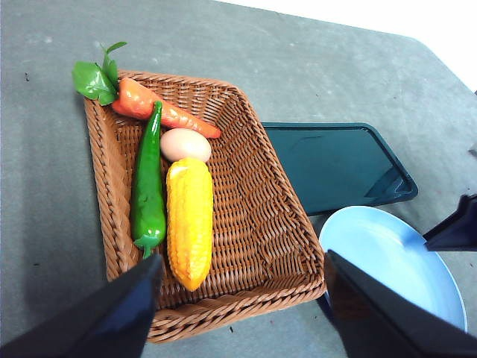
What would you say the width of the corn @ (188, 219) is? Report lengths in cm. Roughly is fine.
Roughly 4 centimetres.
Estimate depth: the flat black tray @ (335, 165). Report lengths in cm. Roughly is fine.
It's roughly 54 centimetres from the lens.
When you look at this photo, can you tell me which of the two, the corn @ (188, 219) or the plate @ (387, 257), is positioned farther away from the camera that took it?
It would be the plate.
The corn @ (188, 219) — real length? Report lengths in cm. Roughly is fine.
I'd put the corn @ (188, 219) at 14 centimetres.
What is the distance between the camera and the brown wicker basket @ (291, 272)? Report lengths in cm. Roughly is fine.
Looks like 35 centimetres.
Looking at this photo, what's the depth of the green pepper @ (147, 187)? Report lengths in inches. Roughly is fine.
It's about 13 inches away.
